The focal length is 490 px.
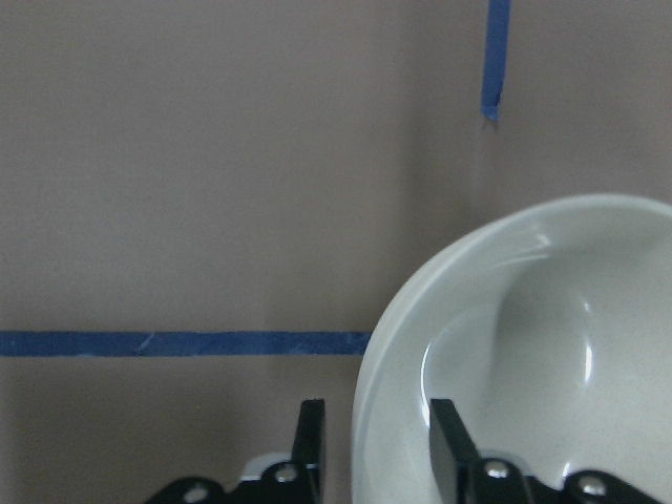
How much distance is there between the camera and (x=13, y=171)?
0.207 meters

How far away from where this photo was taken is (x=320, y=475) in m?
0.129

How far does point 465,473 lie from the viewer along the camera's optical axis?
0.387 ft

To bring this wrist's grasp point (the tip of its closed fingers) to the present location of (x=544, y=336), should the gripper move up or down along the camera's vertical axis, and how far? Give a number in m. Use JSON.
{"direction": "up", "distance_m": 0.022}

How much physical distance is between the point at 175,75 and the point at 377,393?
161 millimetres

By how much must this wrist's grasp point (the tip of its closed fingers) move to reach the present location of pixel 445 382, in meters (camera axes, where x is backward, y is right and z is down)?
(-0.046, 0.033, -0.003)

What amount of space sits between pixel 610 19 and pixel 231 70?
18.8 cm

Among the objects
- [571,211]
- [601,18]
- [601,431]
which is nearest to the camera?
[571,211]

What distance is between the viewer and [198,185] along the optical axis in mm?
218

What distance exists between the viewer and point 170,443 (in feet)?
0.710

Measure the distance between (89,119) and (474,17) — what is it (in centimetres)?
18.2

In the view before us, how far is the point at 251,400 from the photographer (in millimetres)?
221

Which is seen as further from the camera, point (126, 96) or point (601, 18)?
point (601, 18)

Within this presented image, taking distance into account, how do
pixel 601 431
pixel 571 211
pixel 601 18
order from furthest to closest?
pixel 601 18 → pixel 601 431 → pixel 571 211

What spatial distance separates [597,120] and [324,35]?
0.141m

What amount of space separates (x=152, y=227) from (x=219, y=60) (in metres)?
0.080

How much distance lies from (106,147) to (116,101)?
21mm

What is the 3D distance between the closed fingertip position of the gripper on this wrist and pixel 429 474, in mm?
49

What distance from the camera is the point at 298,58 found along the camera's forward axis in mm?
223

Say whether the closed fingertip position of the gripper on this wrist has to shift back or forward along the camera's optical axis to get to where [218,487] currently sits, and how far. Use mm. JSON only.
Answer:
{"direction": "back", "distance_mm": 50}

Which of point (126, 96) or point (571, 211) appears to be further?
point (126, 96)

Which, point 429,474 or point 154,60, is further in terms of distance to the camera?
point 154,60

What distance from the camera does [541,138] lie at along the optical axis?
24.0 cm

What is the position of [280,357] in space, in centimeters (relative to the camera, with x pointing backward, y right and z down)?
(-22.2, -2.6, 4.7)

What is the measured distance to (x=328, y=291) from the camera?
0.738ft

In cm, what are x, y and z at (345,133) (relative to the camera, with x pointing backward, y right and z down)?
(-22.7, 0.3, -5.6)

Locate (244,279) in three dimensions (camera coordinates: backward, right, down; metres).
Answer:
(-0.220, -0.043, 0.012)
